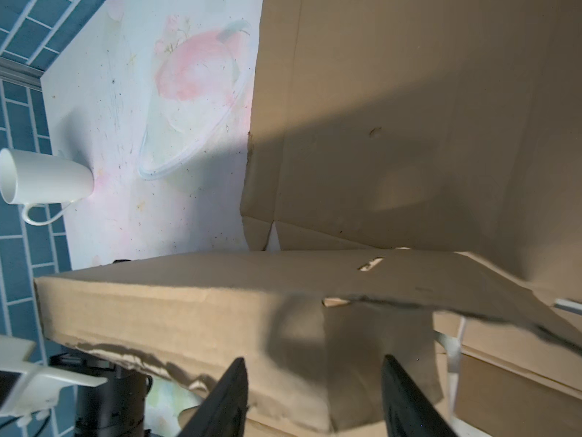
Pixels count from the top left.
| depth reading for the surface at (x=64, y=199) | 48.0 cm |
| depth reading for the surface at (x=471, y=135) | 19.4 cm |
| depth reading for the surface at (x=107, y=404) | 23.7 cm |
| depth reading for the surface at (x=278, y=40) | 28.6 cm |
| depth reading for the surface at (x=50, y=26) | 54.0 cm |
| depth reading for the surface at (x=573, y=308) | 16.2 cm |
